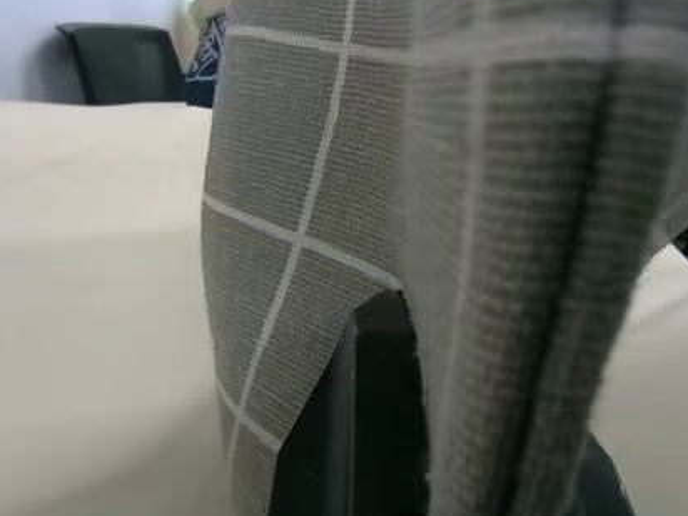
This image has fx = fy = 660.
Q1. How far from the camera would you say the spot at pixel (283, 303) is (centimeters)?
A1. 10.6

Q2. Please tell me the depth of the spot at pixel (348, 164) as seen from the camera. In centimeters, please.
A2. 10.2

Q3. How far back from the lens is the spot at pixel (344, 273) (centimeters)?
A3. 10.1

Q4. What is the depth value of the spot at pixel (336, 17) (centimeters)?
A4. 10.7

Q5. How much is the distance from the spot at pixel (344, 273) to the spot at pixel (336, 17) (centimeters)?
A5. 4.1

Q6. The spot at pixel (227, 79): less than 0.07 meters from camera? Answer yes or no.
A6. No

